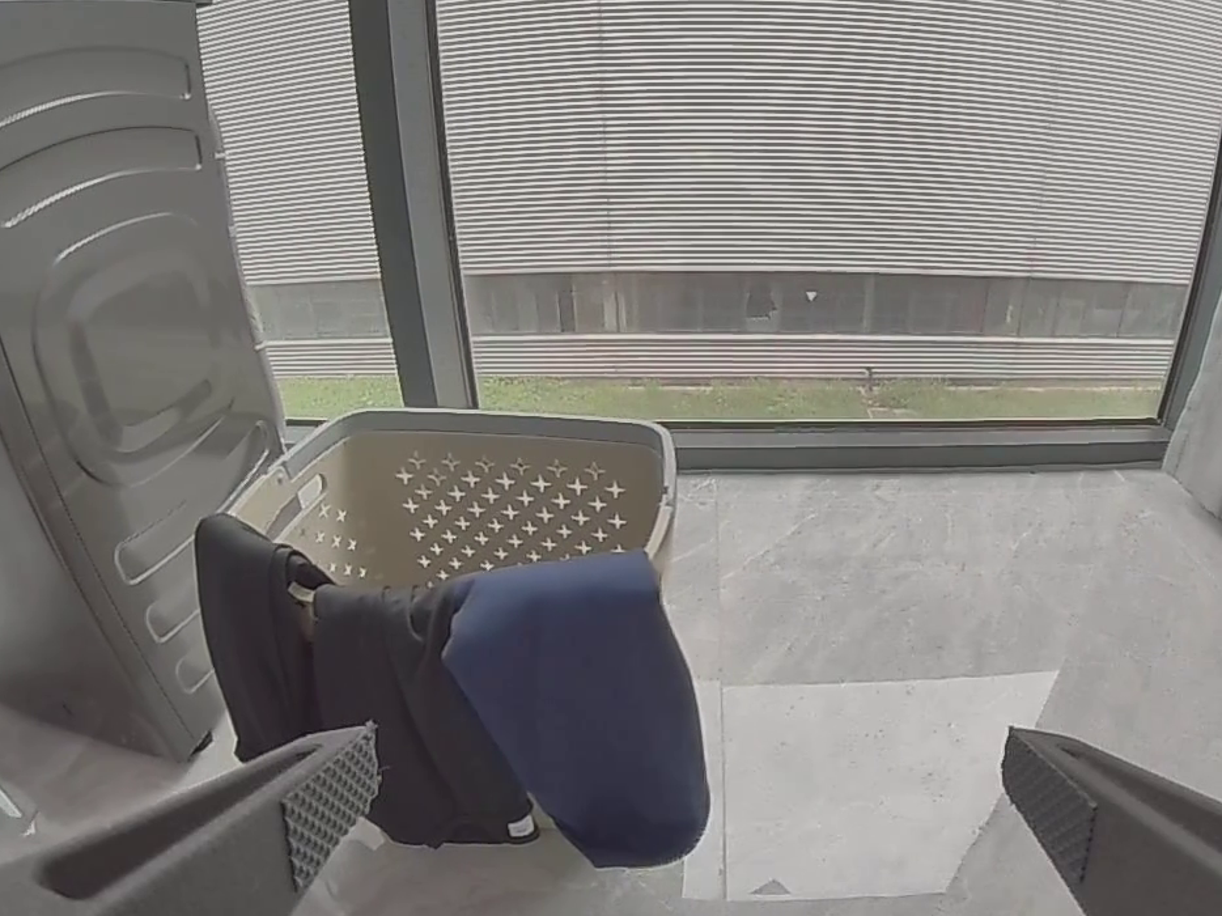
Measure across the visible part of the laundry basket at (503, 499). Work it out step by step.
Actual size ≈ 42.0 cm
Endpoints: (237, 499), (674, 499)
Size in pixels = 674 - 237 = 437 px
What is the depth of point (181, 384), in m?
0.664
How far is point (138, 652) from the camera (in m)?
0.579
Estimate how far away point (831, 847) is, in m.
0.596
